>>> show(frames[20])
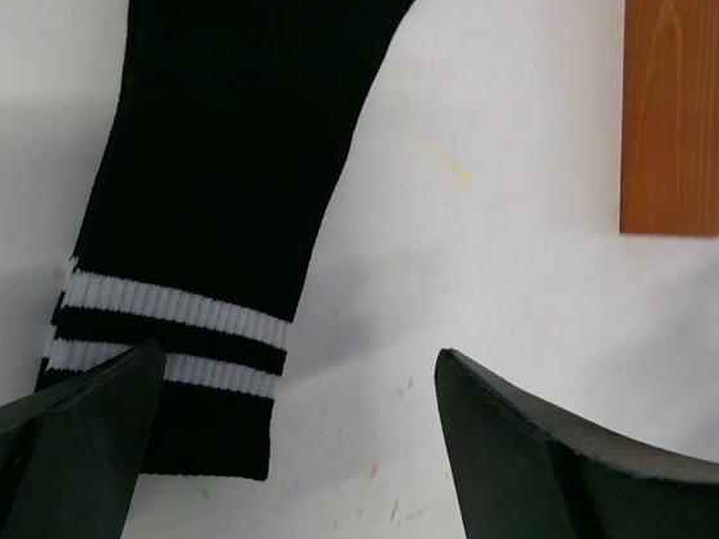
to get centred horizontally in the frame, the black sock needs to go right.
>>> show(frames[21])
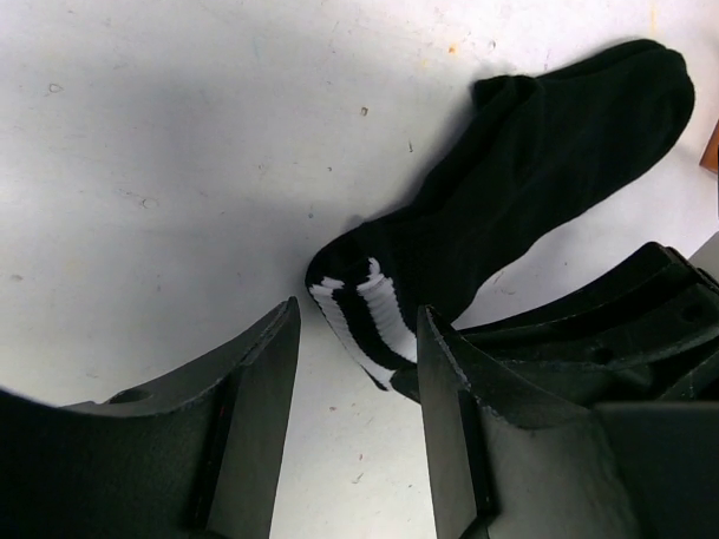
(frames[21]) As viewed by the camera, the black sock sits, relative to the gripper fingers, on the right.
